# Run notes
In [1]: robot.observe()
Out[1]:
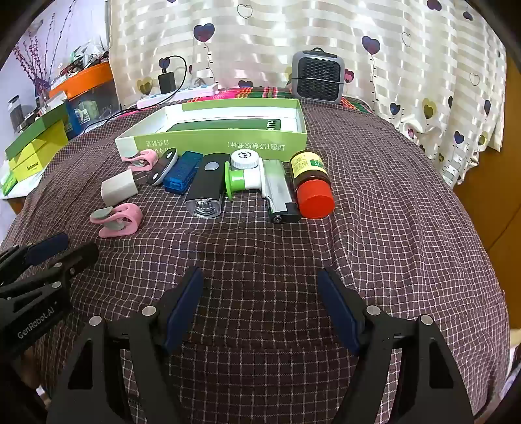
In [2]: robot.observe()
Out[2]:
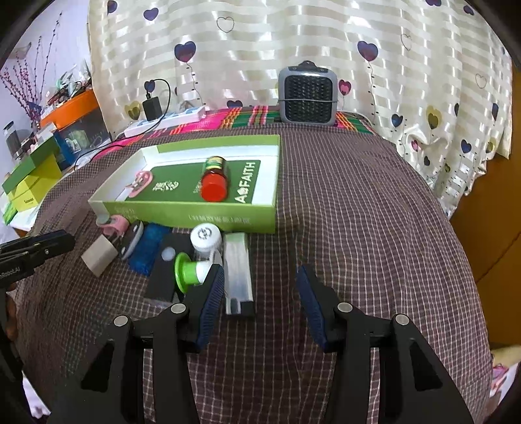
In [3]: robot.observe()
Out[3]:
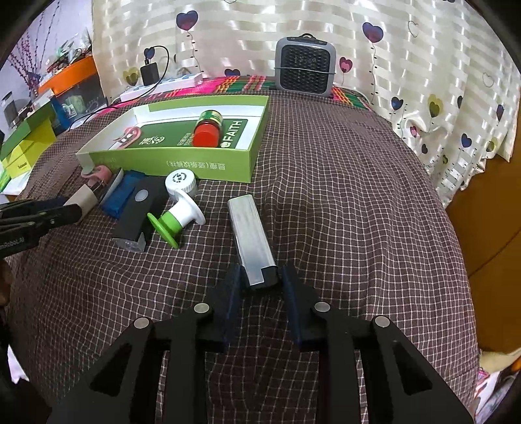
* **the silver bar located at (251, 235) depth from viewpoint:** 5.0 in
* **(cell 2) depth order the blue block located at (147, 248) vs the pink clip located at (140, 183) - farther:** the pink clip
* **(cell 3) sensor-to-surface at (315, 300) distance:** 3.2 in
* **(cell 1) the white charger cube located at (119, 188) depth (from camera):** 6.3 in
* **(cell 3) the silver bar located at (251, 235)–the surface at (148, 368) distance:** 3.8 in
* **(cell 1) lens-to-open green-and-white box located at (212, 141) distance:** 7.7 in
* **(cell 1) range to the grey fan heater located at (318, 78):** 13.4 in
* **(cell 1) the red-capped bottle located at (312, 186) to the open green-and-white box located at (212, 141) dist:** 4.6 in
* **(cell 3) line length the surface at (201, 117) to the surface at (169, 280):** 6.9 in
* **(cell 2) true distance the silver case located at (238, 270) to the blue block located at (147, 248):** 3.6 in
